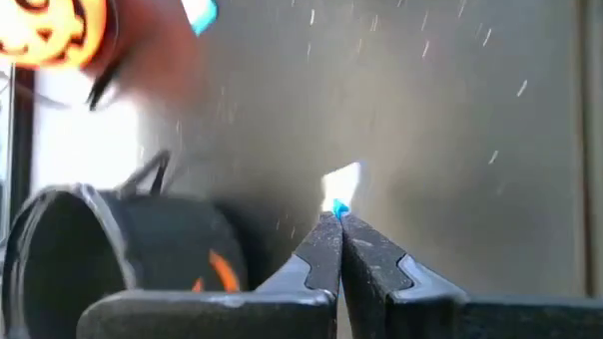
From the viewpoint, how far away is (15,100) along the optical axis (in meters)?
0.521

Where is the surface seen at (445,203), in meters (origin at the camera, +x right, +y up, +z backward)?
(0.105, -0.025, -0.236)

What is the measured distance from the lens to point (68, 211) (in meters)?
0.256

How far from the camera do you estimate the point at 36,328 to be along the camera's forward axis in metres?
0.265

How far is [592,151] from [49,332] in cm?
43.0

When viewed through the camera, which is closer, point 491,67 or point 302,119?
point 491,67

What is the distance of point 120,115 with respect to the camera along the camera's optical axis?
41.4 centimetres

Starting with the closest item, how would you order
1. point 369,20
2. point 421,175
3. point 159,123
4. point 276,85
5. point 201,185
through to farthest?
point 421,175
point 369,20
point 276,85
point 201,185
point 159,123

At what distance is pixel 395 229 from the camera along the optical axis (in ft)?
0.825

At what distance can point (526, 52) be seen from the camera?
21.8 cm

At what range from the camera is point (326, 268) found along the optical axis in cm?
6.7

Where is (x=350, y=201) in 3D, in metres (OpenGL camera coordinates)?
(0.041, -0.027, -0.269)

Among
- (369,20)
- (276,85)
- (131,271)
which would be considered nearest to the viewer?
(131,271)

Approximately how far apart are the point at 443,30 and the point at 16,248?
38.1 cm

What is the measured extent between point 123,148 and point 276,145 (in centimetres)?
22.7

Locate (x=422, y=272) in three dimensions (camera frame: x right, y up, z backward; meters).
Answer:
(0.024, -0.021, -0.065)

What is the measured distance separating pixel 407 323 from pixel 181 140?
35.2 centimetres

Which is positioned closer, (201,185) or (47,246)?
(47,246)

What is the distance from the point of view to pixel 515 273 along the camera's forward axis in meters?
0.215

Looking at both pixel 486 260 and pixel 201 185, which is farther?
pixel 201 185

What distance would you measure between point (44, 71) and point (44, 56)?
14.9cm

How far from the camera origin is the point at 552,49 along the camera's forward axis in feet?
0.695

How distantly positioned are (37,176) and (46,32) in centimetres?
24.9
